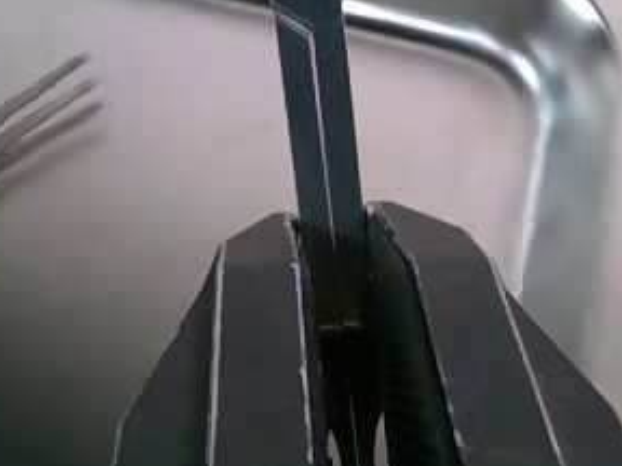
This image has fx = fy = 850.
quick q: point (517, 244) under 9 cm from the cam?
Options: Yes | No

No

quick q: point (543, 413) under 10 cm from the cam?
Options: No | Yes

Yes

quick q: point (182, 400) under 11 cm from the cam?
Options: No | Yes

Yes

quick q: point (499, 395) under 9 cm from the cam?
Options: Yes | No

Yes

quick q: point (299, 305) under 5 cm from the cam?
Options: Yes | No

No

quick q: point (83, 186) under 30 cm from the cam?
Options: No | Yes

Yes

